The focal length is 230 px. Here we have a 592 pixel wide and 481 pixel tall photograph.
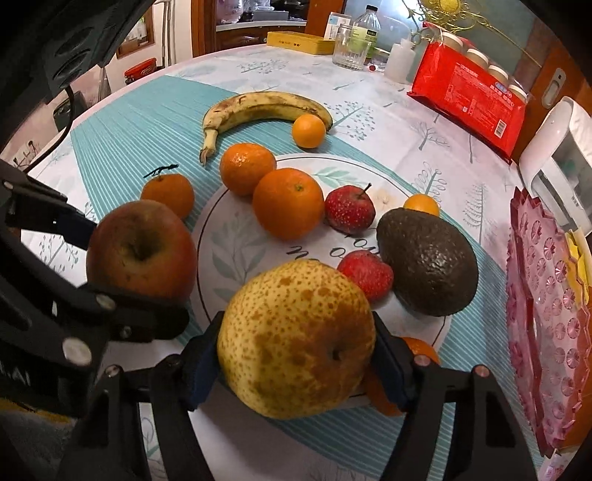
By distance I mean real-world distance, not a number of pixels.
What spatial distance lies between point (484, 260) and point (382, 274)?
0.155m

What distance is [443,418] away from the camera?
10.3 centimetres

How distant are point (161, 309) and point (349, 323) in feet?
0.245

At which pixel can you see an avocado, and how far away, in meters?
(426, 259), 0.106 meters

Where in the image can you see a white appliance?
(555, 148)

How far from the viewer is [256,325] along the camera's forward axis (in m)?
0.071

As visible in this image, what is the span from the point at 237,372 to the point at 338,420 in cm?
7.7

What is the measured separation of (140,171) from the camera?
0.166 m

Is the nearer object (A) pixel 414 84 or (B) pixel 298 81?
(B) pixel 298 81

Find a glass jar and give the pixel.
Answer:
(348, 48)

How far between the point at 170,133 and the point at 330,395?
10.60 inches

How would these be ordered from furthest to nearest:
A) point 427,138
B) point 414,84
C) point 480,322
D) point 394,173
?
1. point 414,84
2. point 427,138
3. point 394,173
4. point 480,322

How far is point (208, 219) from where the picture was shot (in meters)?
0.151

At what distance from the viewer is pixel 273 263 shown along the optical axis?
142mm

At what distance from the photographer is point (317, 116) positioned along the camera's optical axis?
0.200m

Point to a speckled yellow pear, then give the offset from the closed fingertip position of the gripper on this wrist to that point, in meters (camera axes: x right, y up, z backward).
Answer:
[296, 340], offset (-0.001, 0.009, 0.061)

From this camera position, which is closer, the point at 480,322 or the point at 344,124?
the point at 480,322

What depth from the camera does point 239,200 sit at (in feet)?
0.529

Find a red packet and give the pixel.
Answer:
[470,93]

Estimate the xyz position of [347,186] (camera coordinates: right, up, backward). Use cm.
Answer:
(3.4, 4.6, -14.7)

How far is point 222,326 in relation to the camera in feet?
0.280

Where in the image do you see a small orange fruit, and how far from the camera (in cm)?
(422,205), 15.0 cm

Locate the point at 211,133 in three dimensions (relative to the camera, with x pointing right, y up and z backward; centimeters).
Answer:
(-7.9, 11.2, -17.8)
